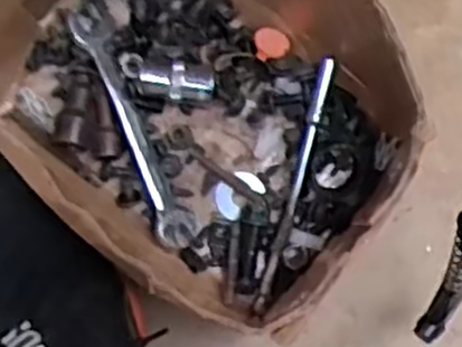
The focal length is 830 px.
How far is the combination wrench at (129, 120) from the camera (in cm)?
44.5
